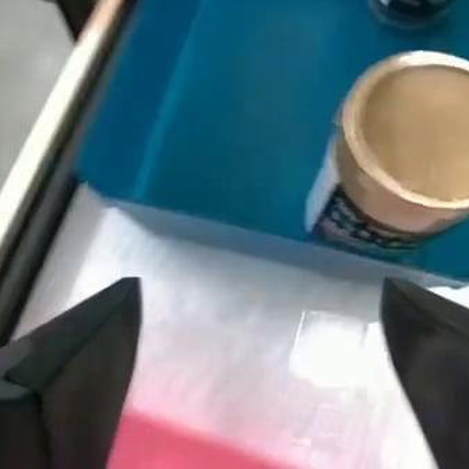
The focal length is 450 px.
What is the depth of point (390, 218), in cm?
14.9
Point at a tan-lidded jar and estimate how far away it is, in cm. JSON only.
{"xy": [425, 159], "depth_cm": 14.1}
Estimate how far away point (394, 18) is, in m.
0.290
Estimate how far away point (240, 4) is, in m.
0.310
